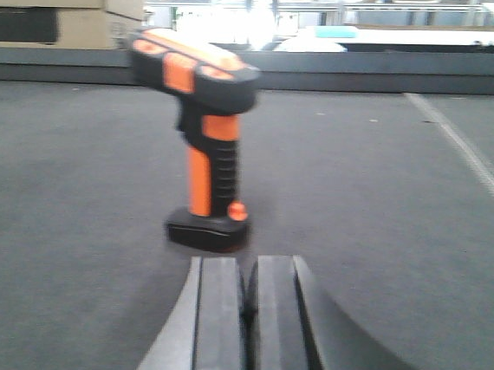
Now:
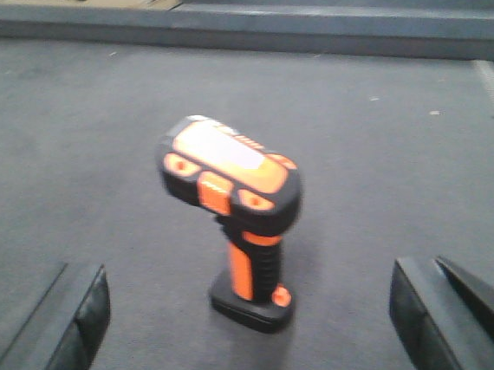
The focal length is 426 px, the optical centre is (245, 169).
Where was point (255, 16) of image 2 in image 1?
hidden
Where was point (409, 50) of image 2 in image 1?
[349, 87]
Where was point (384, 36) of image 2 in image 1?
[326, 74]
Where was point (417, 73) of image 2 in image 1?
[358, 102]
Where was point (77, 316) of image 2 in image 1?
on the gripper
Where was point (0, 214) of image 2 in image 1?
out of view
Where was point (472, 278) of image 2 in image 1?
on the gripper
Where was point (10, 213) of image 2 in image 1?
out of view
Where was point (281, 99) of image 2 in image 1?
hidden
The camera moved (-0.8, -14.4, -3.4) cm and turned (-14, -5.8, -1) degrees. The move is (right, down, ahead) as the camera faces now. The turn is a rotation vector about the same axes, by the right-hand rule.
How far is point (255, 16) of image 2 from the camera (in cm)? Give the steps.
In image 1: hidden, so can't triangulate
Depth by eye ≈ 85.5 cm
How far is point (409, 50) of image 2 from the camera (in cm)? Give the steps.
In image 1: (349, 87)
Lens distortion: small
Corrected for the turn = (349, 87) rotated by (14, 5.8, 1) degrees = (410, -31)
Disparity in y = -31 - 50 = -81 px
Pixels from centre = -31 - 169 = -200 px
Depth = (focal length * move down - pixels from centre * move ahead) / disparity = (426 * (-14.4) - (-200) * (-3.4)) / (-81) = (-6134.4 - 680) / (-81) = -6814.4 / (-81) = 84.1 cm
